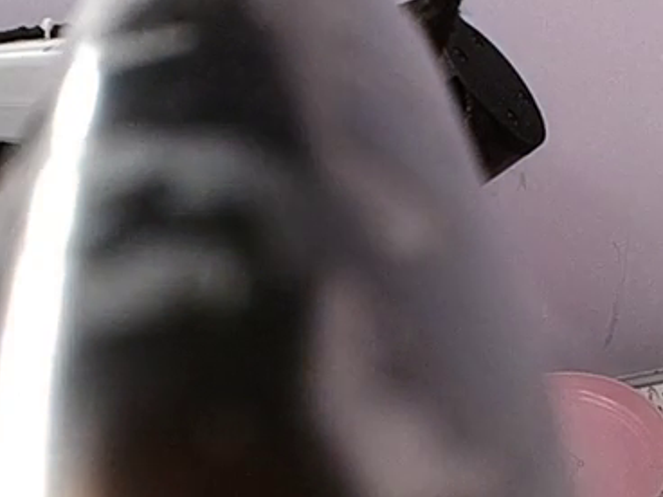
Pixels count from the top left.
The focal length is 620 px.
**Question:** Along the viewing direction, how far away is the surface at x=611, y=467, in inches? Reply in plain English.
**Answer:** The depth of the surface at x=611, y=467 is 17.8 in.

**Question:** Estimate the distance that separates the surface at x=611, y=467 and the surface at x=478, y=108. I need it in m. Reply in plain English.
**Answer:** The actual distance between the surface at x=611, y=467 and the surface at x=478, y=108 is close to 0.398 m.

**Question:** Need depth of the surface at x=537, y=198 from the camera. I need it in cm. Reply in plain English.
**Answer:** The range from the camera to the surface at x=537, y=198 is 55.1 cm.

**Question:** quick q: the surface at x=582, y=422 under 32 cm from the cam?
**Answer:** No

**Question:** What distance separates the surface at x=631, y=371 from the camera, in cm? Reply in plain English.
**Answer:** Measured from the camera, the surface at x=631, y=371 is 61.4 cm away.

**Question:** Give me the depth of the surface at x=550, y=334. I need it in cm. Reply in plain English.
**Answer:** The estimated depth of the surface at x=550, y=334 from the camera is 60.9 cm.

